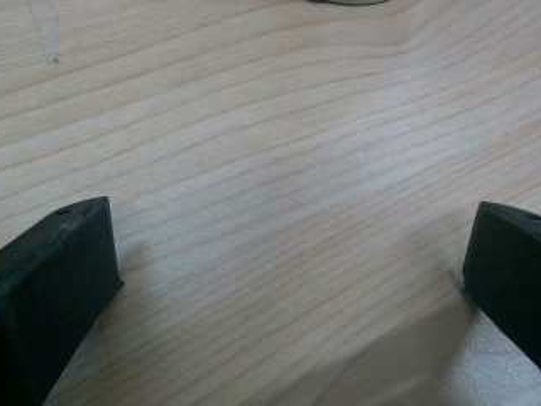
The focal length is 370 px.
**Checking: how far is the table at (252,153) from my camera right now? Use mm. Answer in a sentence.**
From the lens, the table at (252,153) is about 115 millimetres away.

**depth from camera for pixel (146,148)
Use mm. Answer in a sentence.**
The depth of pixel (146,148) is 115 millimetres.

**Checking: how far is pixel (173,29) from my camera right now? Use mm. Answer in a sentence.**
The depth of pixel (173,29) is 136 millimetres.

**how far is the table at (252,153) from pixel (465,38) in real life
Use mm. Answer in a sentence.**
The vector from pixel (465,38) to the table at (252,153) has a length of 94 millimetres.

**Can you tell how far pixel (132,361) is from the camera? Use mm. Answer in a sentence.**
Pixel (132,361) lies at roughly 89 millimetres from the camera.

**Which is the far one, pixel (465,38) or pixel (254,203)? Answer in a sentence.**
Of pixel (465,38) and pixel (254,203), the one farther from the camera is pixel (465,38).

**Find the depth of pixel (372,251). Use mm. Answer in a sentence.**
Looking through the camera, pixel (372,251) is about 104 millimetres away.

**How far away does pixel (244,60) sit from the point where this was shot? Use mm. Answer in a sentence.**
The distance from the camera to pixel (244,60) is 131 millimetres.

